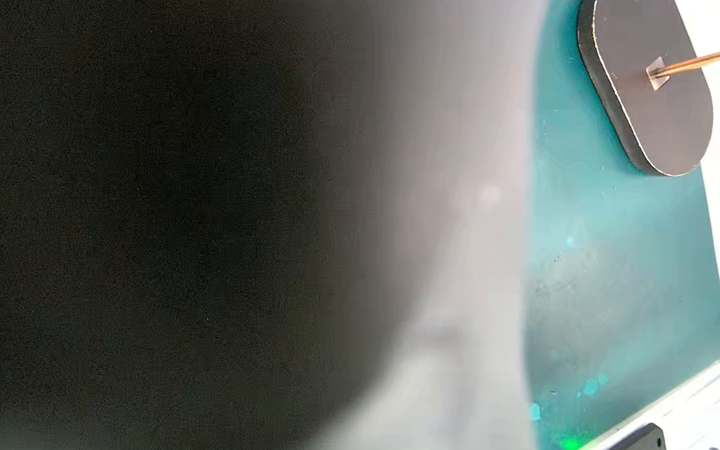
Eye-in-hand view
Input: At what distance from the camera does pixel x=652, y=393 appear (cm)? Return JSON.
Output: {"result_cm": 37.8}
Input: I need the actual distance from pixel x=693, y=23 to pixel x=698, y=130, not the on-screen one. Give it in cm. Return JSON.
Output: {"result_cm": 11.6}
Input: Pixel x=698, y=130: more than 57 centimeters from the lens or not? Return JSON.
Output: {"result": false}
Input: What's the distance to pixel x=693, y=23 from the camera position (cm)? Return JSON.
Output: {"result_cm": 33.4}
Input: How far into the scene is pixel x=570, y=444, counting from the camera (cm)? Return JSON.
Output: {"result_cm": 35.7}
